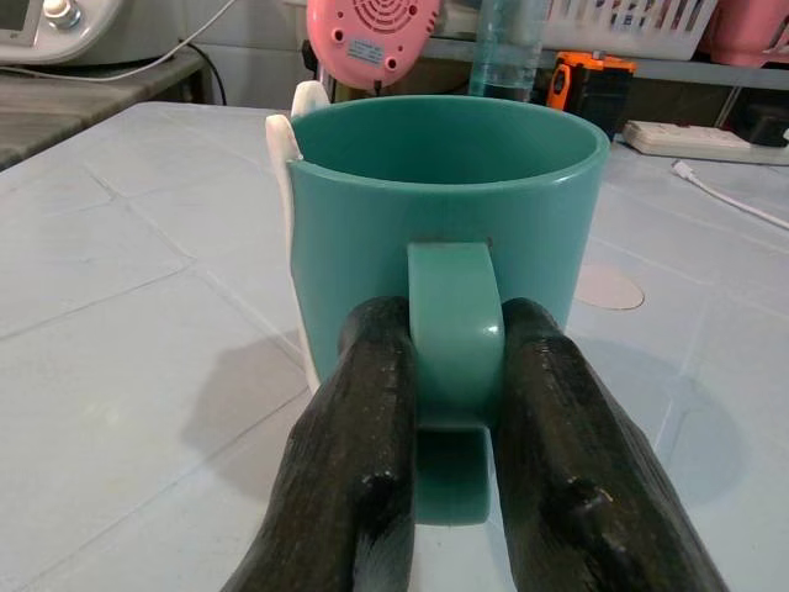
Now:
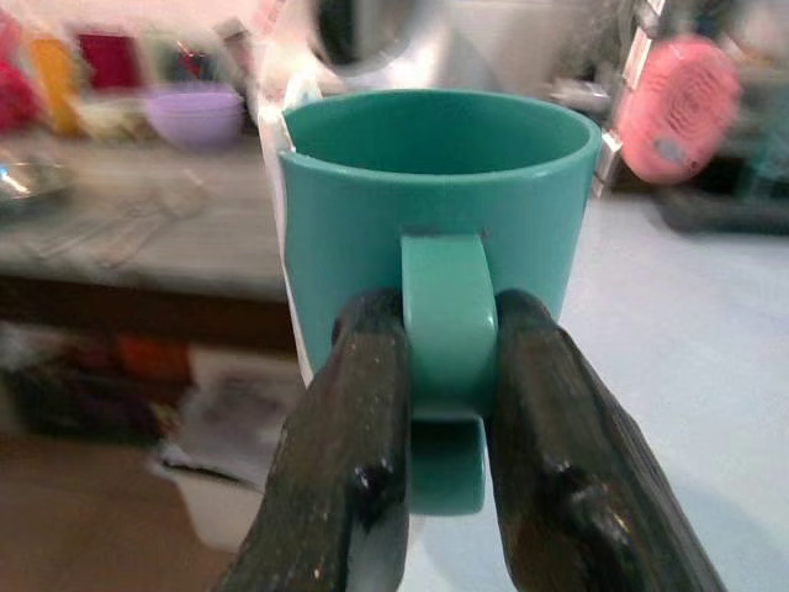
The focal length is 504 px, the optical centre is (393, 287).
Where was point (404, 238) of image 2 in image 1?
moved
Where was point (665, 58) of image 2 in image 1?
out of view
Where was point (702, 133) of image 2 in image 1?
[394, 23]
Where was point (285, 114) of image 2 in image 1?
moved
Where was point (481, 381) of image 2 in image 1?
on the gripper
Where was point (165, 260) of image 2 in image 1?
out of view
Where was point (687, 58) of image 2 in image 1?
out of view
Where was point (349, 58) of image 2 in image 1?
out of view
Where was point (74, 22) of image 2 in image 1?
out of view
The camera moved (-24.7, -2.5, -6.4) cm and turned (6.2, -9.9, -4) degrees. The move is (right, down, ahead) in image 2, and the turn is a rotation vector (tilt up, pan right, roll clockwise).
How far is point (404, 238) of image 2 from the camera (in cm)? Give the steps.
Match in image 1: it moved, so can't triangulate
Estimated depth ≈ 9.2 cm
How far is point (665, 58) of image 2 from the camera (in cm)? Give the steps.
Match in image 1: out of view, so can't triangulate
Estimated depth ≈ 54.8 cm
